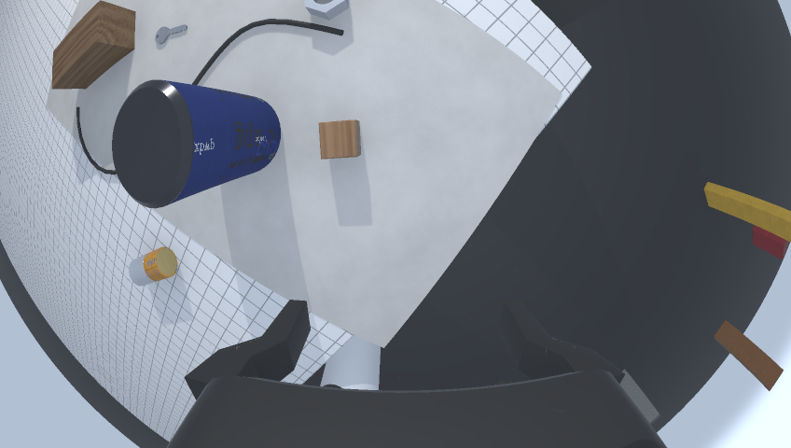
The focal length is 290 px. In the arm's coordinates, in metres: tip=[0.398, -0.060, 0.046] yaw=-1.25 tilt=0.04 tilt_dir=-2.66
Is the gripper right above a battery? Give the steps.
Battery: at (153, 266)
Going straight down, the gripper lands at: (399, 220)
Error right in the image: about -0.249 m
Error up in the image: about -0.041 m
Image right, in the arm's axes = (cos(yaw), sin(yaw)) = (cos(-1.25), sin(-1.25)) = (0.315, -0.949)
Image up, in the arm's axes = (-sin(yaw), cos(yaw)) = (0.949, 0.315)
Move = error right * image right + error up * image up = -0.249 * (0.315, -0.949) + (-0.041) * (0.949, 0.315) = (-0.117, 0.223) m
Target = tip + move = (0.398, -0.060) + (-0.117, 0.223) = (0.281, 0.163) m
Distance to move = sqrt((-0.117)^2 + 0.223^2) = 0.252 m
Lined up (within 0.02 m)? 0.252 >= 0.02, so no
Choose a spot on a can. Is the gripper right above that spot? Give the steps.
Can: at (189, 140)
Going straight down, the gripper lands at: (399, 220)
Error right in the image: about -0.098 m
Error up in the image: about 0.074 m
Image right, in the arm's axes = (cos(yaw), sin(yaw)) = (cos(-1.25), sin(-1.25)) = (0.315, -0.949)
Image up, in the arm's axes = (-sin(yaw), cos(yaw)) = (0.949, 0.315)
Move = error right * image right + error up * image up = -0.098 * (0.315, -0.949) + 0.074 * (0.949, 0.315) = (0.039, 0.116) m
Target = tip + move = (0.398, -0.060) + (0.039, 0.116) = (0.437, 0.056) m
Distance to move = sqrt(0.039^2 + 0.116^2) = 0.122 m
Lined up (within 0.02 m)? 0.122 >= 0.02, so no
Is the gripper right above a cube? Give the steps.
Cube: at (339, 139)
Going straight down, the gripper lands at: (399, 220)
Error right in the image: about -0.043 m
Error up in the image: about 0.067 m
Image right, in the arm's axes = (cos(yaw), sin(yaw)) = (cos(-1.25), sin(-1.25)) = (0.315, -0.949)
Image up, in the arm's axes = (-sin(yaw), cos(yaw)) = (0.949, 0.315)
Move = error right * image right + error up * image up = -0.043 * (0.315, -0.949) + 0.067 * (0.949, 0.315) = (0.050, 0.062) m
Target = tip + move = (0.398, -0.060) + (0.050, 0.062) = (0.448, 0.002) m
Distance to move = sqrt(0.050^2 + 0.062^2) = 0.080 m
Lined up (within 0.02 m)? 0.080 >= 0.02, so no
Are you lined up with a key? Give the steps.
Key: at (166, 32)
Going straight down, the gripper lands at: (399, 220)
Error right in the image: about -0.231 m
Error up in the image: about 0.194 m
Image right, in the arm's axes = (cos(yaw), sin(yaw)) = (cos(-1.25), sin(-1.25)) = (0.315, -0.949)
Image up, in the arm's axes = (-sin(yaw), cos(yaw)) = (0.949, 0.315)
Move = error right * image right + error up * image up = -0.231 * (0.315, -0.949) + 0.194 * (0.949, 0.315) = (0.111, 0.280) m
Target = tip + move = (0.398, -0.060) + (0.111, 0.280) = (0.509, 0.220) m
Distance to move = sqrt(0.111^2 + 0.280^2) = 0.301 m
Lined up (within 0.02 m)? 0.301 >= 0.02, so no
